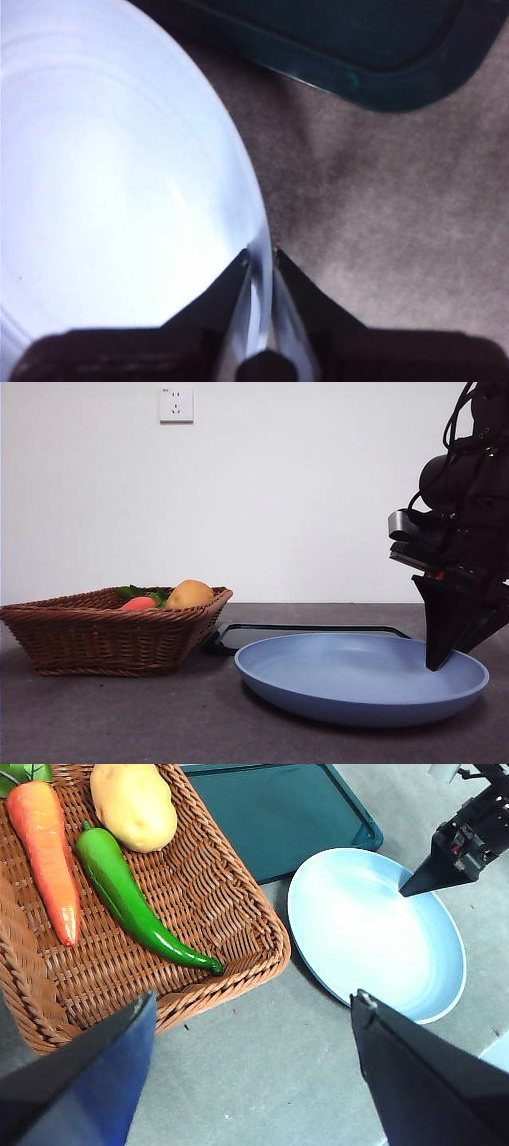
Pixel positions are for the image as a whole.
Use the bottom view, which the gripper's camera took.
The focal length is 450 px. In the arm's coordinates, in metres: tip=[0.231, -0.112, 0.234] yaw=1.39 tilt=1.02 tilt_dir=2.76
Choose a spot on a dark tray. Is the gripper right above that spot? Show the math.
Dark tray: pixel (278, 804)
Where the gripper would land: (153, 1145)
Error right in the picture ≈ 0.097 m
Error up in the picture ≈ 0.360 m
Picture right, in the arm's axes = (cos(yaw), sin(yaw)) = (cos(1.39), sin(1.39)) = (0.180, 0.984)
Picture up, in the arm's axes = (-sin(yaw), cos(yaw)) = (-0.984, 0.180)
Move = error right × picture right + error up × picture up = 0.097 × (0.180, 0.984) + 0.360 × (-0.984, 0.180) = (-0.337, 0.160) m
New position = tip + move = (0.231, -0.112) + (-0.337, 0.160) = (-0.106, 0.048) m
Length of the move = √((-0.337)² + 0.160²) = 0.373 m
Lined up (within 0.02 m)? 0.373 ≥ 0.02, so no
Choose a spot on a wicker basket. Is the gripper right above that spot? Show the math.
Wicker basket: pixel (218, 904)
Where the gripper would land: (153, 1145)
Error right in the picture ≈ 0.026 m
Error up in the picture ≈ 0.179 m
Picture right, in the arm's axes = (cos(yaw), sin(yaw)) = (cos(1.39), sin(1.39)) = (0.180, 0.984)
Picture up, in the arm's axes = (-sin(yaw), cos(yaw)) = (-0.984, 0.180)
Move = error right × picture right + error up × picture up = 0.026 × (0.180, 0.984) + 0.179 × (-0.984, 0.180) = (-0.171, 0.058) m
New position = tip + move = (0.231, -0.112) + (-0.171, 0.058) = (0.060, -0.054) m
Length of the move = √((-0.171)² + 0.058²) = 0.181 m
Lined up (within 0.02 m)? 0.181 ≥ 0.02, so no
